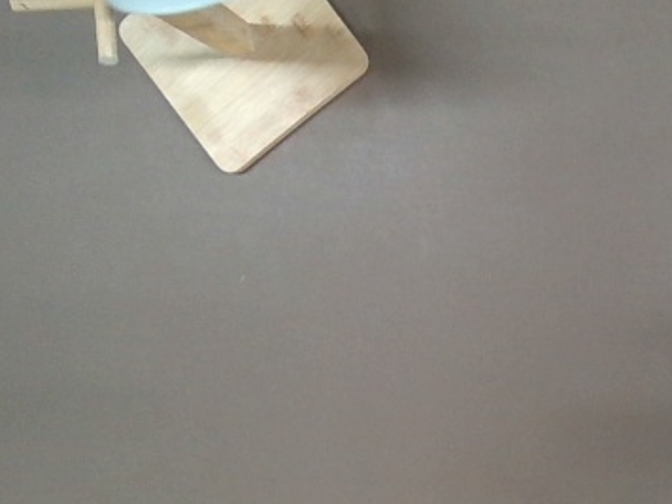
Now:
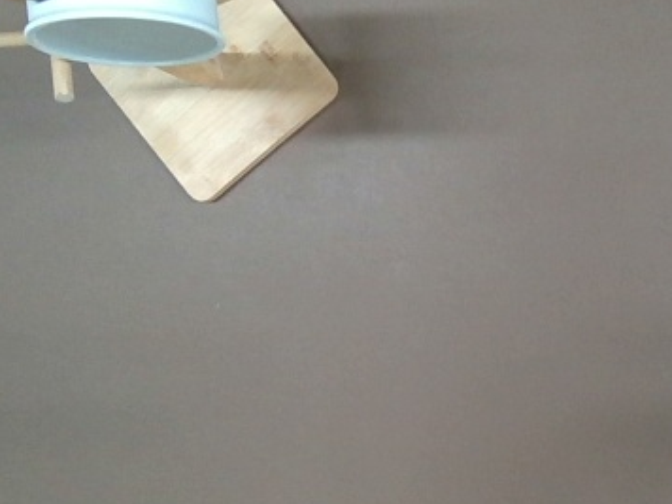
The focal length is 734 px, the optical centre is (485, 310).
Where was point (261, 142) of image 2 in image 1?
[290, 115]
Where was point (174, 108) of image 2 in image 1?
[204, 78]
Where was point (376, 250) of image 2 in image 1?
[402, 225]
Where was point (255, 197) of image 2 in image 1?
[283, 169]
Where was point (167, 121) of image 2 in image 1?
[196, 91]
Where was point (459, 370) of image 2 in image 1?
[482, 347]
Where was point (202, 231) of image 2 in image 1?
[229, 203]
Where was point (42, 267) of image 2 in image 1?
[69, 234]
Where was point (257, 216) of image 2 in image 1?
[284, 188]
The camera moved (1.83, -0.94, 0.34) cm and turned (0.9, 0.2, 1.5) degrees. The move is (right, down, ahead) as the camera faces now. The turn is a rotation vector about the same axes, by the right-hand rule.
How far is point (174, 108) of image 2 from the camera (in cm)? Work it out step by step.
Match in image 1: (204, 78)
Lens distortion: small
Corrected for the turn = (204, 78) rotated by (-0.9, -0.2, -1.5) degrees = (197, 98)
Disparity in x = 197 - 174 = 23 px
Pixels from centre = 197 - 485 = -288 px
Depth = (focal length × move right - pixels from centre × move ahead) / disparity = (734 × 1.83 - (-288) × 0.34) / 23 = (1343.22 - (-97.92)) / 23 = 1441.14 / 23 = 62.7 cm
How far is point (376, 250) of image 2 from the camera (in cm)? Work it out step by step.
Match in image 1: (402, 225)
Lens distortion: small
Corrected for the turn = (402, 225) rotated by (-0.9, -0.2, -1.5) degrees = (398, 239)
Disparity in x = 398 - 376 = 22 px
Pixels from centre = 398 - 485 = -87 px
Depth = (focal length × move right - pixels from centre × move ahead) / disparity = (734 × 1.83 - (-87) × 0.34) / 22 = (1343.22 - (-29.58)) / 22 = 1372.8 / 22 = 62.4 cm
